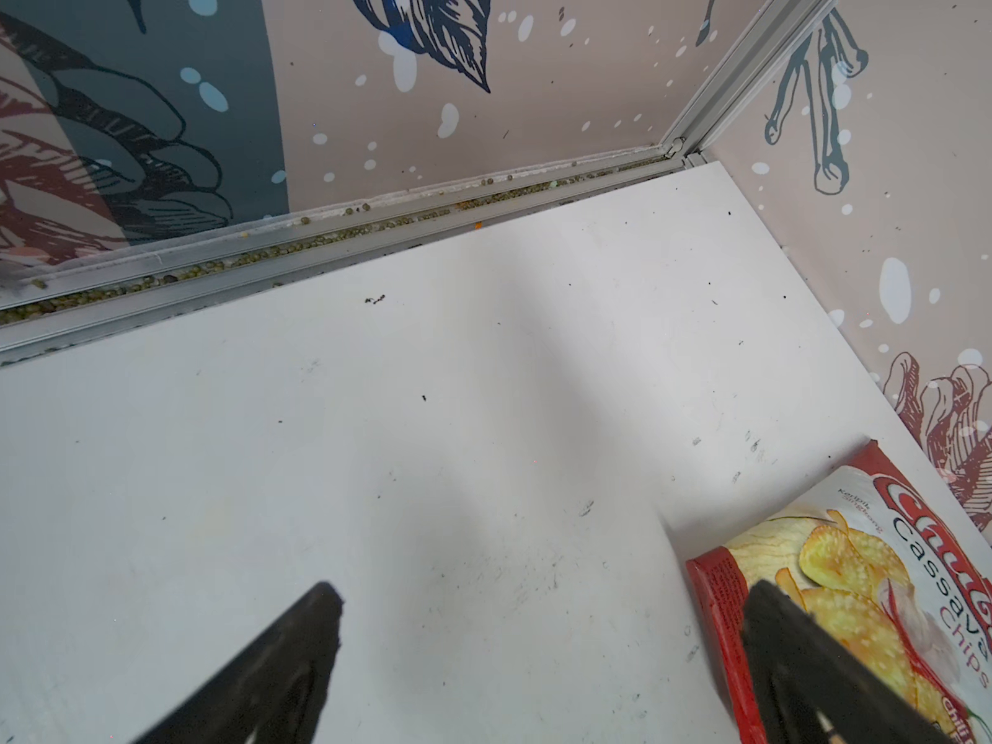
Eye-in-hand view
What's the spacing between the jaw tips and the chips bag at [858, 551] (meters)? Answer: 0.284 meters
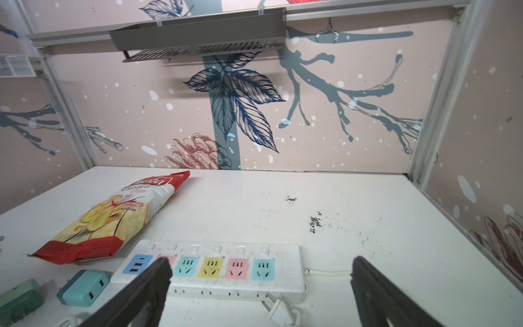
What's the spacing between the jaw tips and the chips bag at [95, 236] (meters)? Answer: 0.404 meters
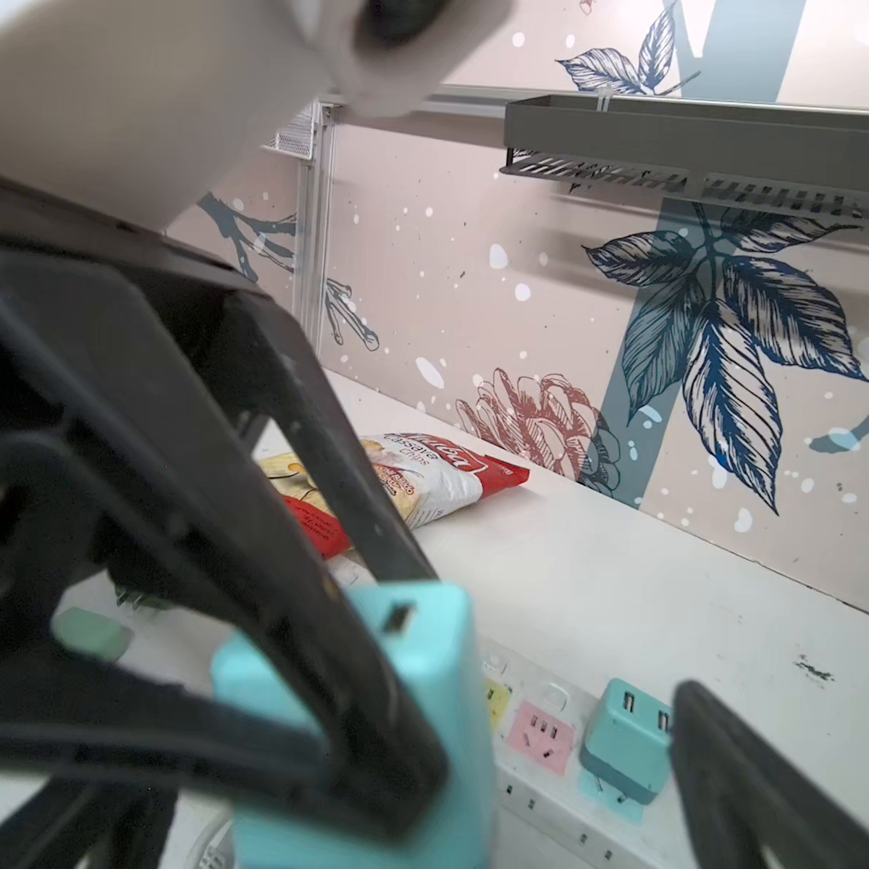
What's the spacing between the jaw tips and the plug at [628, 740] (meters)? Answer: 0.215 meters
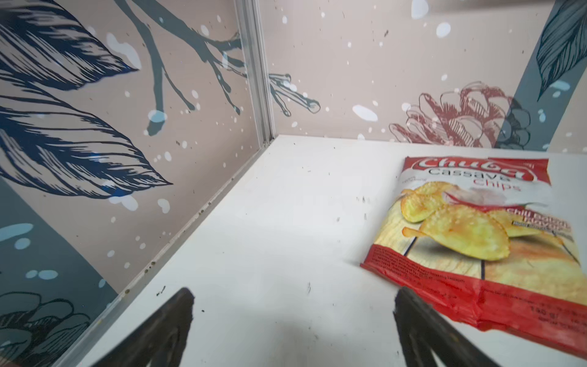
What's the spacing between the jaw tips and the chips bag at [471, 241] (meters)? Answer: 0.209 meters
